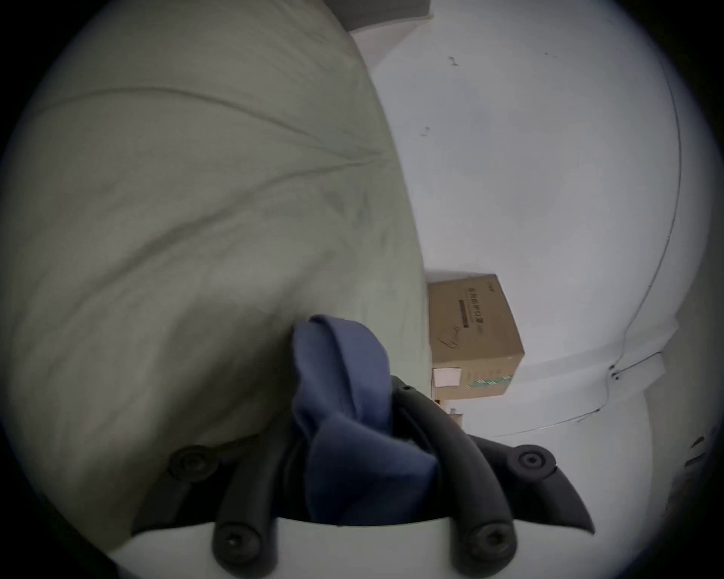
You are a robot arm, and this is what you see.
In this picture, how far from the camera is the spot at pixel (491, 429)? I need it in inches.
About 89 in.
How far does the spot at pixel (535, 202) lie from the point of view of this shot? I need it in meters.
About 0.87 m.
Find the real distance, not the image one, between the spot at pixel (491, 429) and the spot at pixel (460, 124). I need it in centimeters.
About 344 cm.
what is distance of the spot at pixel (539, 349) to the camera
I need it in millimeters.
About 1680 mm.
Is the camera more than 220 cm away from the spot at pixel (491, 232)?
No.
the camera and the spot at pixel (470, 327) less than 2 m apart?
Yes.
